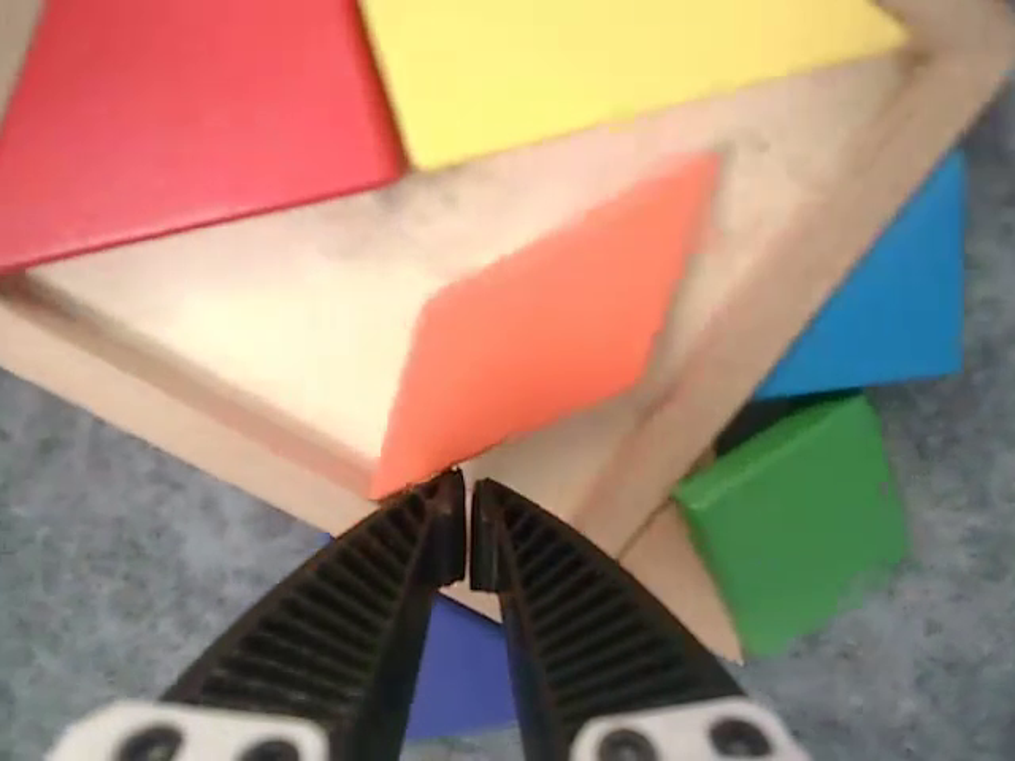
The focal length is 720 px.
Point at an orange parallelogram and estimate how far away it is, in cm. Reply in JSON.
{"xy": [547, 325], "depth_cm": 11.4}
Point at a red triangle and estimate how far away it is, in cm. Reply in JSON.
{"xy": [192, 111], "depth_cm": 10.0}
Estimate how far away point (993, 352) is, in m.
0.12
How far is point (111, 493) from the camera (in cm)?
13.8
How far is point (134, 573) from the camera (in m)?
0.14
